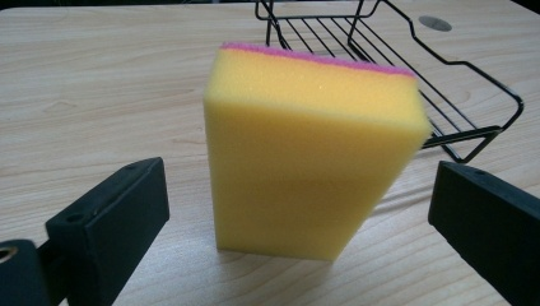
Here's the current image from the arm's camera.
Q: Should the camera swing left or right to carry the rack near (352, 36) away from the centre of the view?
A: left
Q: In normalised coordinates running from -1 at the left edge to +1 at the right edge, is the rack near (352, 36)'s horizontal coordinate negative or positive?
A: positive
